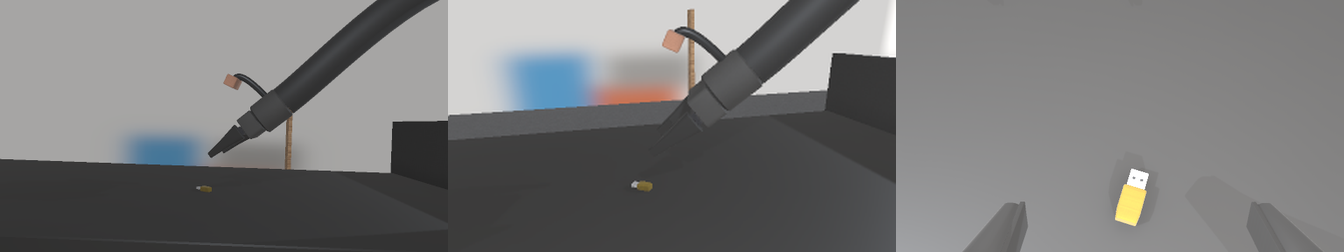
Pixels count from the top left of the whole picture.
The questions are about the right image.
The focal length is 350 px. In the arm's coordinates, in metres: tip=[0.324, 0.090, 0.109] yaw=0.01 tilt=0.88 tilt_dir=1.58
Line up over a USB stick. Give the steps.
USB stick: pixel (1132, 198)
Going straight down, the gripper lands at: (1128, 242)
Error right in the picture ~ 0.003 m
Error up in the picture ~ 0.026 m
Picture right, in the arm's axes = (cos(yaw), sin(yaw)) = (cos(0.01), sin(0.01)) = (1.000, 0.010)
Picture up, in the arm's axes = (-sin(yaw), cos(yaw)) = (-0.010, 1.000)
Move = error right * picture right + error up * picture up = 0.003 * (1.000, 0.010) + 0.026 * (-0.010, 1.000) = (0.003, 0.026) m
Goal = tip + move = (0.324, 0.090) + (0.003, 0.026) = (0.327, 0.116) m
Length of the move = sqrt(0.003**2 + 0.026**2) = 0.026 m
Lined up before the move (within 0.02 m)? 0.026 >= 0.02, so no
